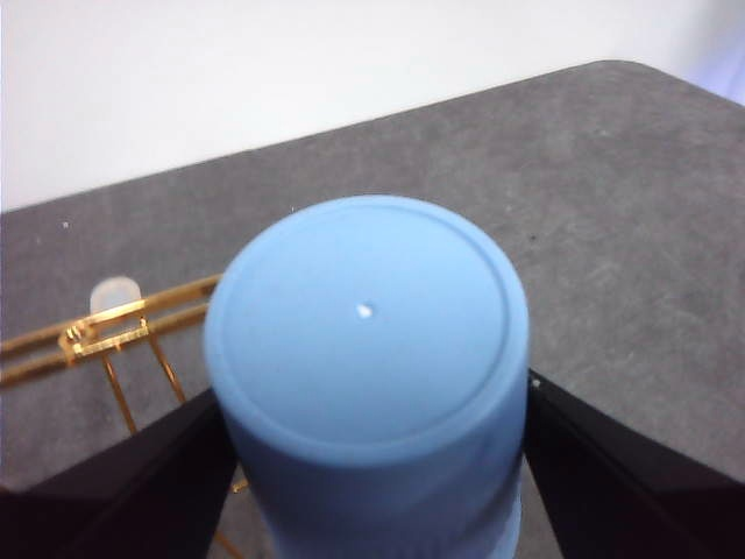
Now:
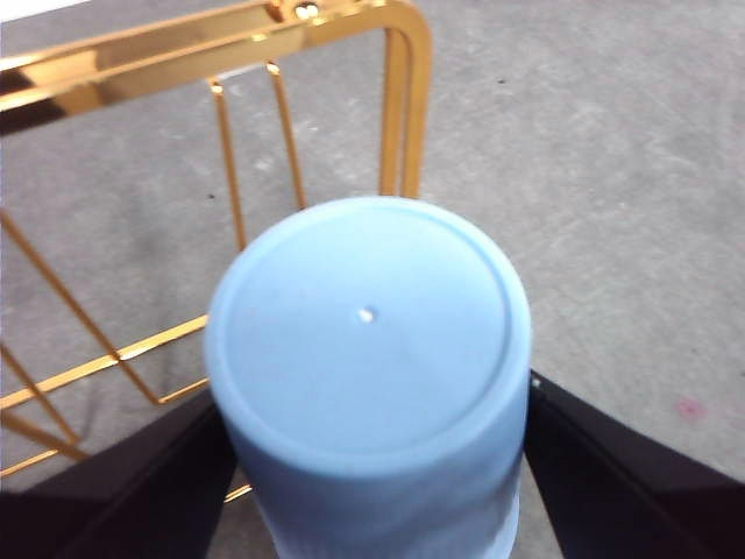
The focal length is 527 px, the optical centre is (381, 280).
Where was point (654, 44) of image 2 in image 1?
[672, 208]
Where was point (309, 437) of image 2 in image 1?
moved
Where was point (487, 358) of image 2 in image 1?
moved
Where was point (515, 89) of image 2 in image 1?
[543, 245]
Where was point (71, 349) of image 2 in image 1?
hidden
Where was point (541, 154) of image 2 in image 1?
[563, 304]
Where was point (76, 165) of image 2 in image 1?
hidden
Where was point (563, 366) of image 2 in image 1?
hidden
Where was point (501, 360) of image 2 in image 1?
moved
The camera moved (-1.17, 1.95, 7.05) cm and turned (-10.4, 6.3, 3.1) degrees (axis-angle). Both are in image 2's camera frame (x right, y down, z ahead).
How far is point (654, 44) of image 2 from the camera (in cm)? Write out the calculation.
Match in image 1: (672, 208)
Lens distortion: small
Without the rotation = (672, 208) rotated by (10.4, -6.3, -3.1) degrees = (604, 99)
Disparity in y = 99 - 44 = 55 px
Pixels from centre = 99 - 280 = -181 px
Depth = (focal length * move down - pixels from centre * move ahead) / disparity = (527 * 1.95 - (-181) * 7.05) / 55 = (1027.65 - (-1276.05)) / 55 = 2303.7 / 55 = 41.9 cm
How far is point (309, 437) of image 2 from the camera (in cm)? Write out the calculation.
Match in image 1: it moved, so can't triangulate
Depth by eye ~ 8.0 cm
